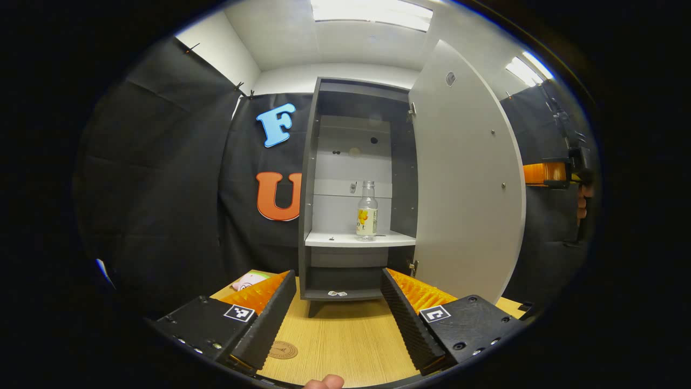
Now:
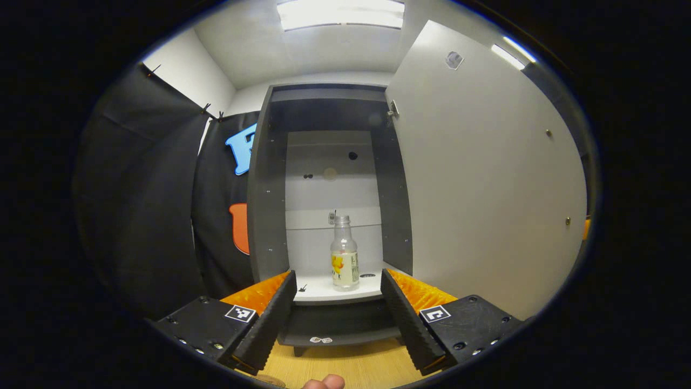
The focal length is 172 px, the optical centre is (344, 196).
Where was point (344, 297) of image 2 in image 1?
[365, 245]
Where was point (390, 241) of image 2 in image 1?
[397, 210]
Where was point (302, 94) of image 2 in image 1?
[344, 88]
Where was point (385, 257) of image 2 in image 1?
[392, 227]
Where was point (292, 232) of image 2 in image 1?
[318, 196]
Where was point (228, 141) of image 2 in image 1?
[258, 117]
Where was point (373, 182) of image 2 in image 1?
[389, 163]
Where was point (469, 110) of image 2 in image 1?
[462, 121]
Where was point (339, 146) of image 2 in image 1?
[364, 131]
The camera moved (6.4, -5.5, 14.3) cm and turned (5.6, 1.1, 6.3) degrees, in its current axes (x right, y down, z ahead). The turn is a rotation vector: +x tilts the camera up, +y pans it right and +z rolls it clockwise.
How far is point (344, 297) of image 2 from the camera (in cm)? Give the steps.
In image 1: (365, 245)
Lens distortion: too large to triangulate
Depth by eye ≈ 29.5 cm
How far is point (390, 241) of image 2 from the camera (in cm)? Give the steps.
In image 1: (397, 210)
Lens distortion: too large to triangulate
Depth by eye ≈ 50.9 cm
